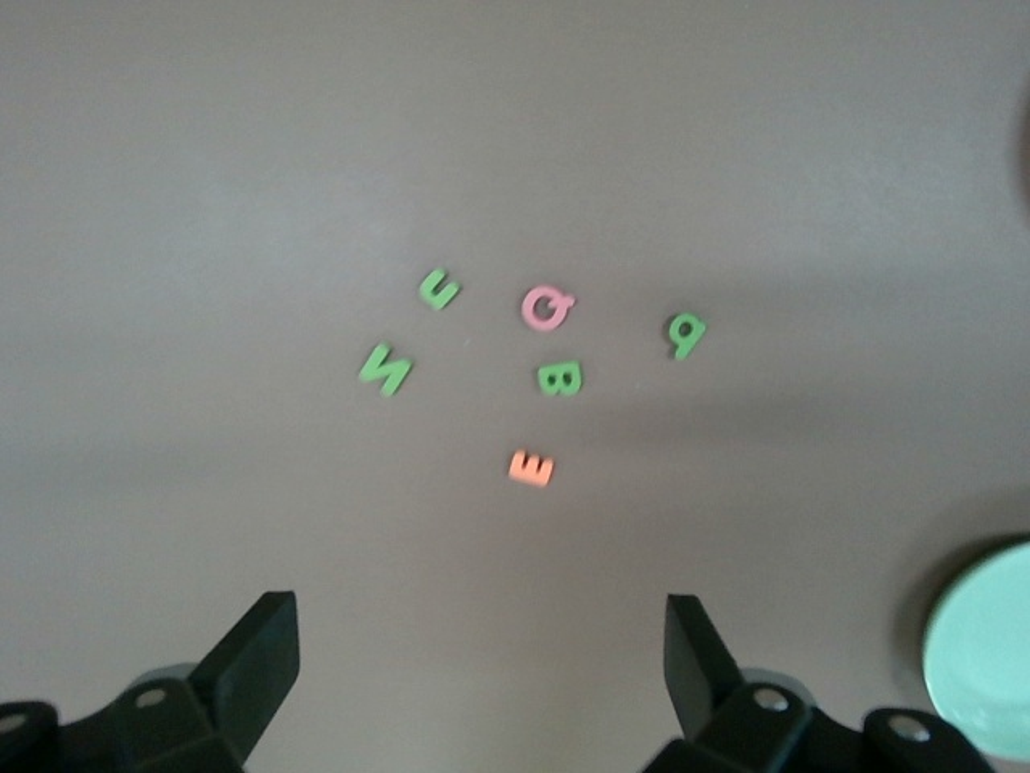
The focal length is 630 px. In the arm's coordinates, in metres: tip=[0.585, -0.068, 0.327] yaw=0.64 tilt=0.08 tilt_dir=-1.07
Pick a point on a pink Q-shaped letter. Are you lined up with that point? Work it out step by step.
Pink Q-shaped letter: pixel (559, 301)
Where the gripper would land: (512, 401)
Error right in the picture ≈ 0.037 m
Error up in the picture ≈ 0.077 m
Picture right, in the arm's axes = (cos(yaw), sin(yaw)) = (cos(0.64), sin(0.64)) = (0.802, 0.597)
Picture up, in the arm's axes = (-sin(yaw), cos(yaw)) = (-0.597, 0.802)
Move = error right * picture right + error up * picture up = 0.037 * (0.802, 0.597) + 0.077 * (-0.597, 0.802) = (-0.016, 0.084) m
New position = tip + move = (0.585, -0.068) + (-0.016, 0.084) = (0.569, 0.016) m
Length of the move = sqrt((-0.016)^2 + 0.084^2) = 0.086 m
Lined up (within 0.02 m)? 0.086 >= 0.02, so no
